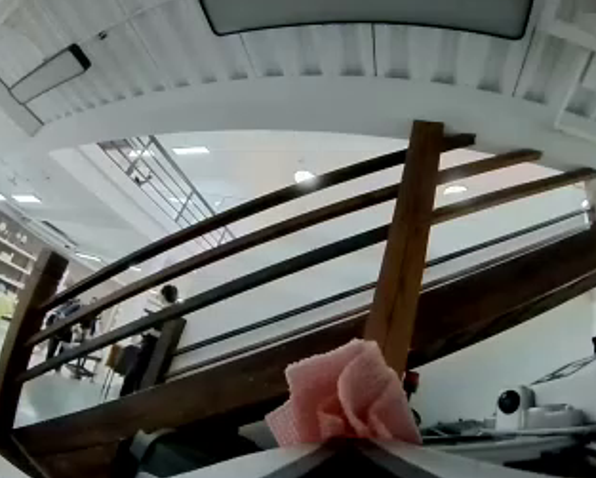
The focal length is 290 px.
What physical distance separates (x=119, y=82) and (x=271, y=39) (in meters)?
1.42

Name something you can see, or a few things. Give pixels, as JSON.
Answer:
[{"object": "cloth", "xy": [345, 395]}]

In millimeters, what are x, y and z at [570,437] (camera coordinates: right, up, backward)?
(136, -95, -82)

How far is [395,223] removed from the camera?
3.539 feet

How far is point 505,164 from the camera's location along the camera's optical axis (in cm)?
118.4

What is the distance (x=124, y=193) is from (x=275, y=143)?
8.350ft

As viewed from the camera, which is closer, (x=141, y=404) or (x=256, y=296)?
(x=141, y=404)

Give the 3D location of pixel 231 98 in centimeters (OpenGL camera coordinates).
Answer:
(-45.1, 93.6, -189.3)

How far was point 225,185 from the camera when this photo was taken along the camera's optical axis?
601.7 centimetres

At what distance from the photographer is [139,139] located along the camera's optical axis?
4.51 metres

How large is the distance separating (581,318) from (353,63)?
9.491 feet

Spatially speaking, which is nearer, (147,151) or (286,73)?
(286,73)

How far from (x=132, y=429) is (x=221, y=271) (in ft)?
7.78

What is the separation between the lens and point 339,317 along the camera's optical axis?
2.51 meters

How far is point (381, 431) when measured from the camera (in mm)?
96

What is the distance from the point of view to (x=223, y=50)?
5.544ft

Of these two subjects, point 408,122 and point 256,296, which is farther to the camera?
point 256,296

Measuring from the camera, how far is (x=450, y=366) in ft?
6.56
